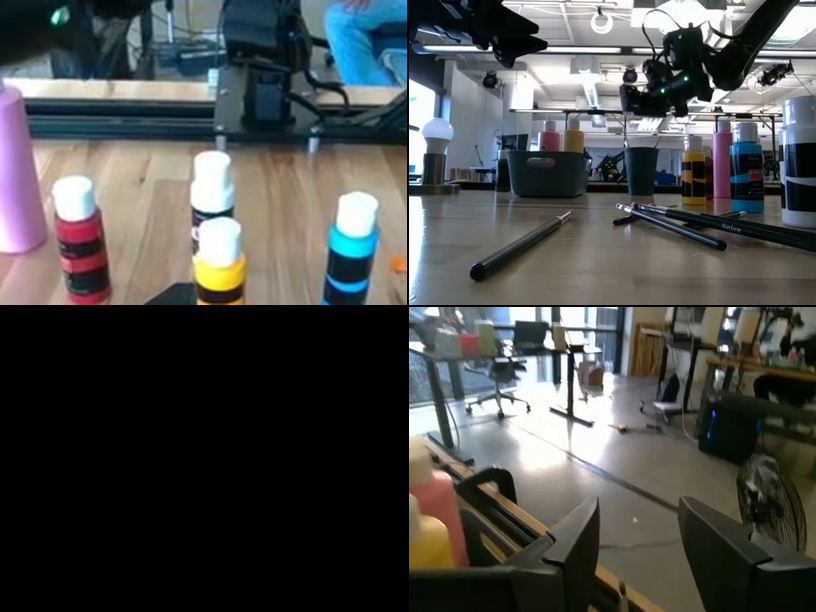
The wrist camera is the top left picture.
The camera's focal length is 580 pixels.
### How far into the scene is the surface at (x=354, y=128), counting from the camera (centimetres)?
67.6 cm

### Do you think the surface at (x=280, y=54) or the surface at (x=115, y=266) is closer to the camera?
The surface at (x=115, y=266)

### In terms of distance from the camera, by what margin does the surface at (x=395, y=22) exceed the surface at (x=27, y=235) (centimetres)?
137.3 cm

